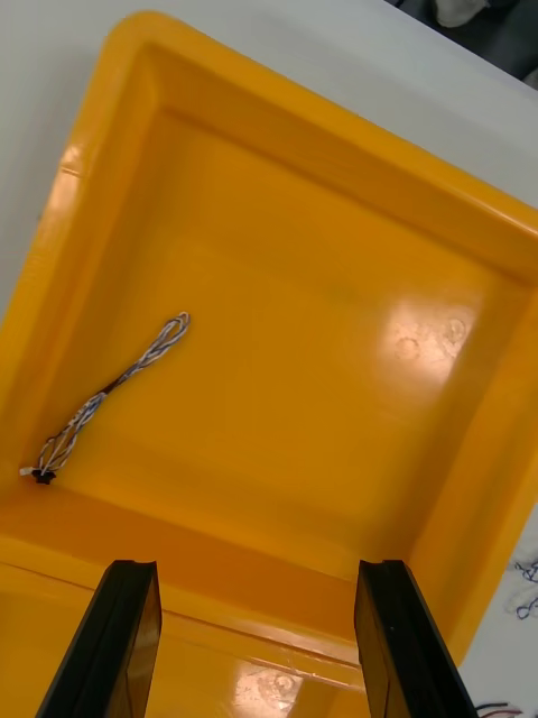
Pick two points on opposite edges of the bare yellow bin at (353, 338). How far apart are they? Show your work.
True span ~ 30.7 cm
Edge pixels: (193, 617), (371, 126)
Span in pixels = sqrt((371 - 193)**2 + (617 - 126)**2) = 522 px
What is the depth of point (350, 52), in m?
0.304
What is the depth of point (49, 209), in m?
0.226
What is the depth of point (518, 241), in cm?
29.4
